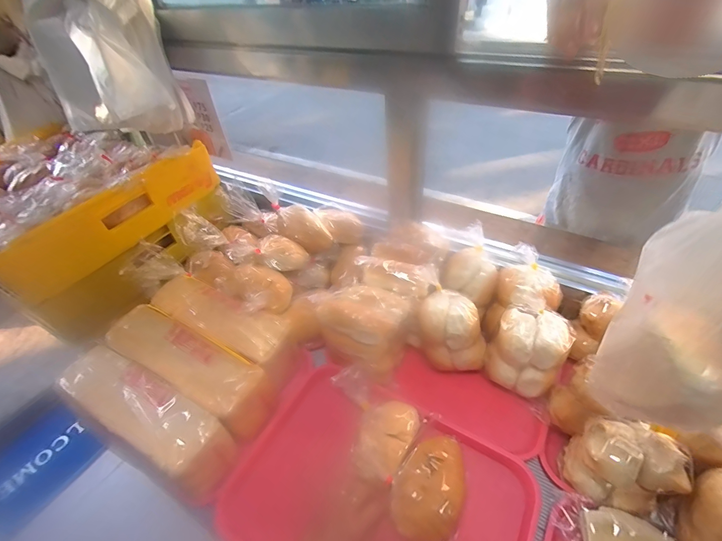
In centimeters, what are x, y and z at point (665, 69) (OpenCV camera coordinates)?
(56.9, -37.7, 63.9)

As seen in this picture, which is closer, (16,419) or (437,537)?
(437,537)

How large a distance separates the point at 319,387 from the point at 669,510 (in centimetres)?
51.0

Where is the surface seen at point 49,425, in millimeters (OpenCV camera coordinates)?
(-1169, 584, 1282)

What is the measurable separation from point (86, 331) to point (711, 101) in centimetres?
127.0

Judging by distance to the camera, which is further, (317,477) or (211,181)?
(211,181)

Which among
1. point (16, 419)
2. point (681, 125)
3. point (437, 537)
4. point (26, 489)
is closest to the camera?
point (437, 537)

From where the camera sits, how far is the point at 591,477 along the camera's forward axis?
0.469m

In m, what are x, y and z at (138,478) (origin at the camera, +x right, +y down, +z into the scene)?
(-0.858, 0.805, 1.319)

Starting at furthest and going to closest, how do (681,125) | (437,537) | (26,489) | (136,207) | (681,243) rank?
(26,489) > (136,207) > (681,125) > (437,537) > (681,243)

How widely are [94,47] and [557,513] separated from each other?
1.035 metres

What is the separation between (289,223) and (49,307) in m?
0.532

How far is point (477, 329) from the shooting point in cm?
57.9

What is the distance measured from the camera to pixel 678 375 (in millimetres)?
291

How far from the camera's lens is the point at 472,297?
633 mm

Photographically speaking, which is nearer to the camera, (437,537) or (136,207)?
(437,537)

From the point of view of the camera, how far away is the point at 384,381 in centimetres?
63.4

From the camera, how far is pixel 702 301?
27.9 centimetres

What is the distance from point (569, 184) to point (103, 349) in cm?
105.3

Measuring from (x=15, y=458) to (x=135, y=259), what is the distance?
1.177m

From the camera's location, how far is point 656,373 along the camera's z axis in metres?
0.313

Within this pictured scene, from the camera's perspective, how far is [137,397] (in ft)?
1.740

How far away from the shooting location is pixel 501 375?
1.921 feet
